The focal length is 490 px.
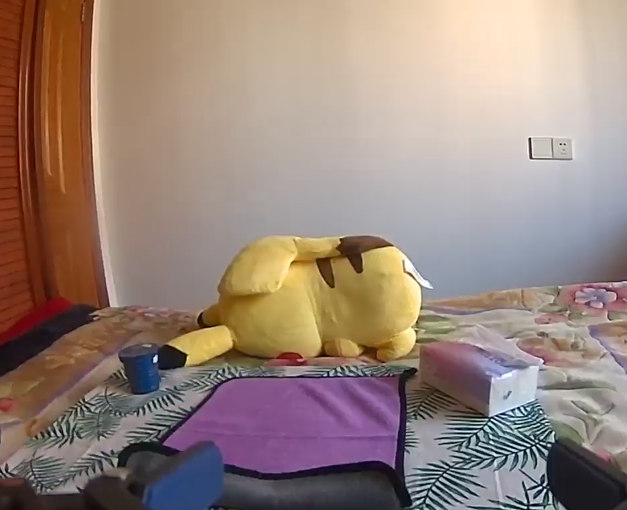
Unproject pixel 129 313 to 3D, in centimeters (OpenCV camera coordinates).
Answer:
(-47.2, 13.4, 118.3)

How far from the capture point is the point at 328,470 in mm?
422

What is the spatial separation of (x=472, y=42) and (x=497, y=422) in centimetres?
159.8

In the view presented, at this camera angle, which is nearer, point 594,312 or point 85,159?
point 594,312

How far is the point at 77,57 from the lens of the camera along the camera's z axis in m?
1.92

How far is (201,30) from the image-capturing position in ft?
6.29

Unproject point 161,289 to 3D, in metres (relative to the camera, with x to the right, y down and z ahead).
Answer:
(-0.679, 0.138, 2.118)

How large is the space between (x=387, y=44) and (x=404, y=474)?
1692mm

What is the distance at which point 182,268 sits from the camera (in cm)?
207.8

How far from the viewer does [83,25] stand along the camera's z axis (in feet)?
6.32

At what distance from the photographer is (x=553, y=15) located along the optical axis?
5.260 ft

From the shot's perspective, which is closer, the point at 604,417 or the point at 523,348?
the point at 604,417

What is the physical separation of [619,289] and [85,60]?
223.6cm

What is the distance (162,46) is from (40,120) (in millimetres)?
1067

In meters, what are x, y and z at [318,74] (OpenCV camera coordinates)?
(0.000, -0.711, 1.843)

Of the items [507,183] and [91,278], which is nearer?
[507,183]

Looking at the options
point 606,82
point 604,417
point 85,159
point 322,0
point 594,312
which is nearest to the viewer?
point 604,417

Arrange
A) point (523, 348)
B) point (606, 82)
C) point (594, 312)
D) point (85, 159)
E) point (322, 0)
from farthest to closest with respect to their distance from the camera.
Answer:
point (85, 159) > point (322, 0) > point (606, 82) > point (594, 312) > point (523, 348)

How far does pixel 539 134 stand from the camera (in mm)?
1683

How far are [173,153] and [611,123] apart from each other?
1.77m

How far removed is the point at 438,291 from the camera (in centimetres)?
185.3

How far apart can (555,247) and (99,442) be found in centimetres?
169.3

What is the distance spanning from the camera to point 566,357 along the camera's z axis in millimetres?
738
